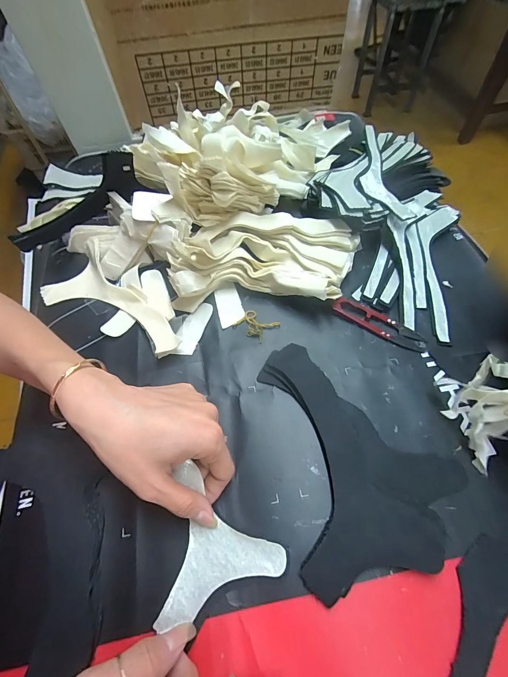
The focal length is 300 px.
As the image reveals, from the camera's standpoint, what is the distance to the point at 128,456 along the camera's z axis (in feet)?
0.657

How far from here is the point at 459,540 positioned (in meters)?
0.226

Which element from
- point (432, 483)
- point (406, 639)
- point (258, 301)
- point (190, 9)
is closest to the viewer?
point (406, 639)

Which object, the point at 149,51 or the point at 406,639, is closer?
the point at 406,639

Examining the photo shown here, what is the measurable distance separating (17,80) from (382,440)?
1.501 meters

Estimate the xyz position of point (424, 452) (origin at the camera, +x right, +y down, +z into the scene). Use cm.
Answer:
(14.5, 9.6, 25.9)

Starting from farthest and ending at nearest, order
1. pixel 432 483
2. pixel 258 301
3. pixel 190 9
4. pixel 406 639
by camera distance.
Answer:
pixel 190 9
pixel 258 301
pixel 432 483
pixel 406 639

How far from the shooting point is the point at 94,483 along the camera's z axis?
24.7 cm

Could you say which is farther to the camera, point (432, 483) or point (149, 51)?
point (149, 51)

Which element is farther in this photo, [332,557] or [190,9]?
[190,9]

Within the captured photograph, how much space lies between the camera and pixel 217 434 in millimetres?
219

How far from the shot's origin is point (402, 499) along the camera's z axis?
235 mm

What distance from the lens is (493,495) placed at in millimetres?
240

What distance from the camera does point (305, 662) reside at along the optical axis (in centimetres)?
19.6

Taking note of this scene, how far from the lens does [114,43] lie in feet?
1.447

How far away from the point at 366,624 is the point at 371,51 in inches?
106.10

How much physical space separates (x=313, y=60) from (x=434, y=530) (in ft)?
2.102

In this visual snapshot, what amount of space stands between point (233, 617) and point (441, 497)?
0.583 feet

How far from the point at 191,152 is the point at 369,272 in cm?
26.0

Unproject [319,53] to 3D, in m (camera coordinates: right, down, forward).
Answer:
(0.102, -0.445, 0.477)

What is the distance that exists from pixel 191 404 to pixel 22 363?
135 millimetres

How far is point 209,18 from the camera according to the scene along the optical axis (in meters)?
0.438

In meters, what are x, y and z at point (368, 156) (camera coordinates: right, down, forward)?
(0.147, -0.235, 0.393)
